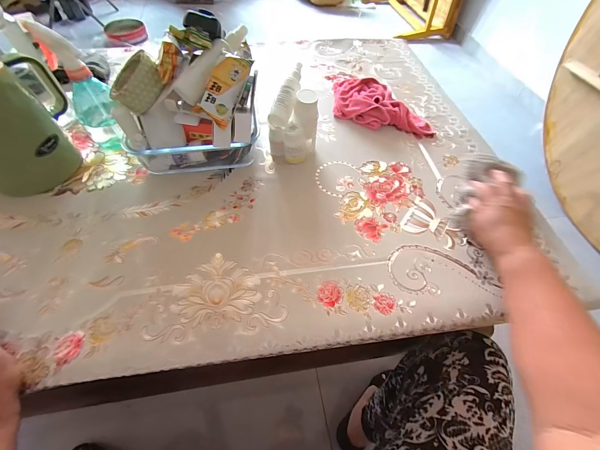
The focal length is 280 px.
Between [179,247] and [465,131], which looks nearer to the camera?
[179,247]

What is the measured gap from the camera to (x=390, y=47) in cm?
76.7

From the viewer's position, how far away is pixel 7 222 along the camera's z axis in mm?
418

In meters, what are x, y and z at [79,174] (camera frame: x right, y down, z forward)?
(-0.379, -0.087, 0.476)

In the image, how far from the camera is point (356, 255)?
0.410 meters

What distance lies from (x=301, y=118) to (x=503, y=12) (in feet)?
6.229

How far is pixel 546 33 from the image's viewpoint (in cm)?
142.4

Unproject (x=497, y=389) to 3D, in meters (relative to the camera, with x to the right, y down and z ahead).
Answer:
(0.267, 0.224, 0.375)

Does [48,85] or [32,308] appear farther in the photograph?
[48,85]

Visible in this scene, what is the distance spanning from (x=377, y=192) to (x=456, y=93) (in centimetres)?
153.0

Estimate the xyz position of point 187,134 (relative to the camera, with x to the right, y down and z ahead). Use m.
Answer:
(-0.184, -0.148, 0.451)

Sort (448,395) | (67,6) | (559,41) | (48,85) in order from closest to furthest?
(448,395)
(48,85)
(559,41)
(67,6)

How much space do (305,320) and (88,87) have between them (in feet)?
1.622

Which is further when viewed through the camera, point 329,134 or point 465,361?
point 329,134

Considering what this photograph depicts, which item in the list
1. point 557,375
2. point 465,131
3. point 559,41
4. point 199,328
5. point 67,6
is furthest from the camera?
point 67,6

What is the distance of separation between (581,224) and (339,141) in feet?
3.607

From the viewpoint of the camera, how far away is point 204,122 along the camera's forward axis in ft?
1.440

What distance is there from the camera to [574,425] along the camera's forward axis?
9.23 inches

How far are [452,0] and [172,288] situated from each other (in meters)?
2.335

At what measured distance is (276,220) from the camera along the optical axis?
44.0 cm

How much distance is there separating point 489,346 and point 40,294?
624 mm

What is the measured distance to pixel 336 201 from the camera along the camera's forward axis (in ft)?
1.522

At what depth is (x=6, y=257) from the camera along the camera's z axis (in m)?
0.382
